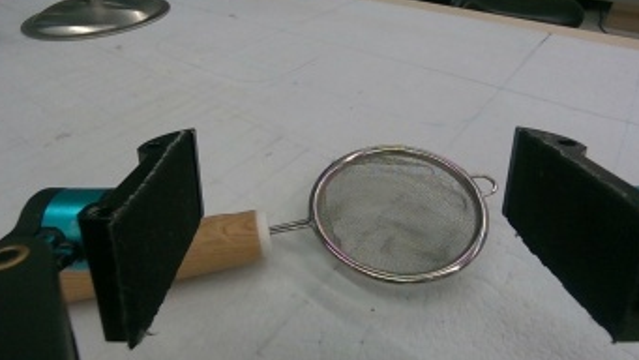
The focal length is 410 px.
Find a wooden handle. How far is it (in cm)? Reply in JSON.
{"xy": [227, 248], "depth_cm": 14.6}
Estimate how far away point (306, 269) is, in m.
0.16
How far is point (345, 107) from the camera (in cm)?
25.9
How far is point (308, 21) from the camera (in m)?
0.40
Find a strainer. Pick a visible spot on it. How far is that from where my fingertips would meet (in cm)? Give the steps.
Where the fingertips would meet: at (342, 160), depth: about 11.2 cm
Strainer: at (398, 210), depth: about 18.1 cm
Ahead = object depth - fingertip depth = 18.1 - 11.2 = 6.9 cm
Right of the fingertips: about 3.0 cm
Down from the fingertips: about 2.7 cm
Distance = sqrt(ahead^2 + right^2 + down^2) = sqrt(6.9^2 + 3.0^2 + 2.7^2) = 8.0 cm
